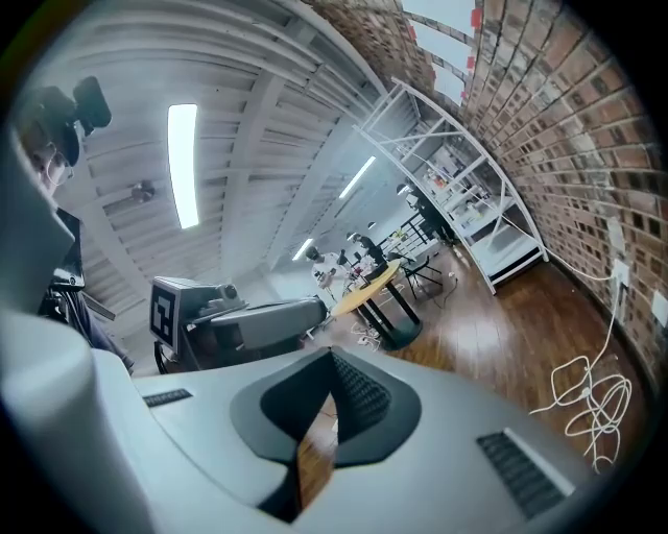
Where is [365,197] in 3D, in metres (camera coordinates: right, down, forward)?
(0.904, -1.873, 4.099)

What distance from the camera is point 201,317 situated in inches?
4.58

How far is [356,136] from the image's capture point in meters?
2.15

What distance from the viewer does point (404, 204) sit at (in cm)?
382.1

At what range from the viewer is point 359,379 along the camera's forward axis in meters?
0.07

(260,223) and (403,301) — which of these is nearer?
(403,301)

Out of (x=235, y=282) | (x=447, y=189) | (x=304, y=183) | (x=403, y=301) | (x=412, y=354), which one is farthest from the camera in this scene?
(x=235, y=282)

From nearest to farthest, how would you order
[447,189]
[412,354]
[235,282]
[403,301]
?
[447,189]
[412,354]
[403,301]
[235,282]

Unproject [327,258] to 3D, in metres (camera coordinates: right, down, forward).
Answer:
(-0.081, -0.100, 2.164)

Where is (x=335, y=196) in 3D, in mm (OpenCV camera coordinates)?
(65, -1803, 3923)

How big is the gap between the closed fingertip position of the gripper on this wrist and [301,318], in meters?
0.03

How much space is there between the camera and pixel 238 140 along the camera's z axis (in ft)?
4.28

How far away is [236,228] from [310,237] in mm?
2662

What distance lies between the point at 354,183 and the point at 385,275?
2.44 m

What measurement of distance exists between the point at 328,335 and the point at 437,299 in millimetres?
2573

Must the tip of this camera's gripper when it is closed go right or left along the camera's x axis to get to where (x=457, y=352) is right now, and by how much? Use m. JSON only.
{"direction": "right", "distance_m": 0.932}

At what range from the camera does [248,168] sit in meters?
1.57

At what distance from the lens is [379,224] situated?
4158 millimetres

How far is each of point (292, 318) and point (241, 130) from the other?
2064 millimetres

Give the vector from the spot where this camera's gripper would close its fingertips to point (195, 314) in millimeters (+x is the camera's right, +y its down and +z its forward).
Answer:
(-127, -5, 15)

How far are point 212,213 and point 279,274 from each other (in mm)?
3156

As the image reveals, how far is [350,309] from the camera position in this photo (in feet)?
4.39

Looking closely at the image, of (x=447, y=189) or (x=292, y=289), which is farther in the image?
(x=292, y=289)

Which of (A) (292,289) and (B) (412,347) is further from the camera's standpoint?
(A) (292,289)

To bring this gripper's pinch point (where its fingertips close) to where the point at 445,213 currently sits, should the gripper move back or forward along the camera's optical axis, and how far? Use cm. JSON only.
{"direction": "forward", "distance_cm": 96.8}

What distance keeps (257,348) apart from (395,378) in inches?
4.34

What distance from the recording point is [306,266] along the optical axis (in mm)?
5184
